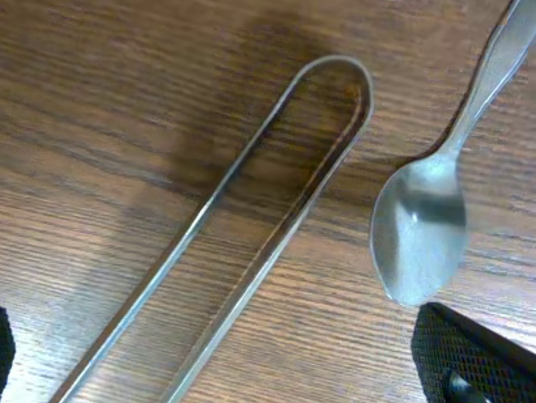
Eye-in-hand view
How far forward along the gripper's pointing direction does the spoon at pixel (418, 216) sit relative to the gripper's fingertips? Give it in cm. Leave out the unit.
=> 3.7
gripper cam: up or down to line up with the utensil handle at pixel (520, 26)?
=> up
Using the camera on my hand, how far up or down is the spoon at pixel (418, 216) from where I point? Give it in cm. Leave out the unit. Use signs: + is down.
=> -0.7
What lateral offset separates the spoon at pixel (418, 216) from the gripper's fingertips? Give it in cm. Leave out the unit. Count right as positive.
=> 6.1
